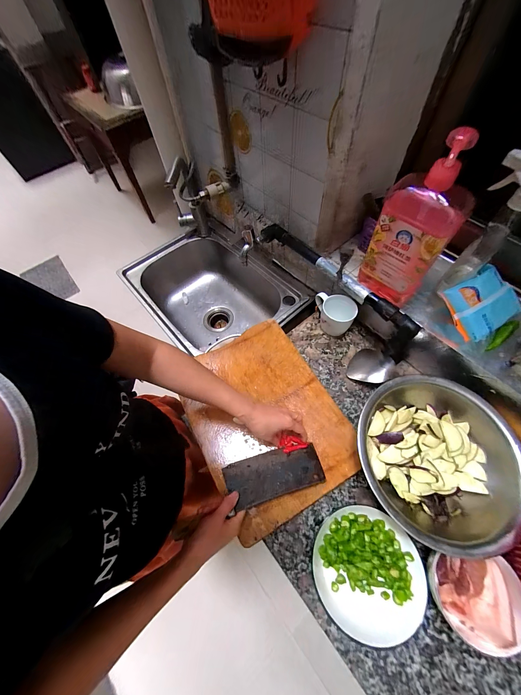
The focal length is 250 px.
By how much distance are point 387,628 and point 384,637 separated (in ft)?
0.039

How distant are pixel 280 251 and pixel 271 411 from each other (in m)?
0.475

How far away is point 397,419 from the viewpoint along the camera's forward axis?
492 millimetres

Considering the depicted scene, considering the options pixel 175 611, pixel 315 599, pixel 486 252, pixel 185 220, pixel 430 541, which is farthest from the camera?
pixel 175 611

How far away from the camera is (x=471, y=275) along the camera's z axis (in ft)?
1.483

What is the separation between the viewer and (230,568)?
1109 millimetres

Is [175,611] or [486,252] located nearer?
[486,252]

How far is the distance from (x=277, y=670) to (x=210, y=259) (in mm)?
1540

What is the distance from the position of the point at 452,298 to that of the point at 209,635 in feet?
4.690

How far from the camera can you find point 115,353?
1.154 feet

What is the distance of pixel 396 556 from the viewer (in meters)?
0.399

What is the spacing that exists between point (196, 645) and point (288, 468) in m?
1.066

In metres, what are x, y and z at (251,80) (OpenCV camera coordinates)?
(-0.016, -0.469, 0.433)

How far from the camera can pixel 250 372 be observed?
57.7 cm

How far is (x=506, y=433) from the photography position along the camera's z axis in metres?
0.436

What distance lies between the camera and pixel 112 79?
1406 mm

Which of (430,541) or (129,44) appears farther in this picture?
(129,44)

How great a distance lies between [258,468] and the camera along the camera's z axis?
470mm

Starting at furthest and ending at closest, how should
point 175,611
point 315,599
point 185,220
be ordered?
point 175,611 > point 185,220 > point 315,599

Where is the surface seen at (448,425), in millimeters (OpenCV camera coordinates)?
(365, 151, 477)

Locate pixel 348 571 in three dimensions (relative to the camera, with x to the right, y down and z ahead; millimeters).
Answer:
(141, 359, 396)

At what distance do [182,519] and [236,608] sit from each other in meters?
0.992

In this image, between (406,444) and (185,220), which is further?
(185,220)
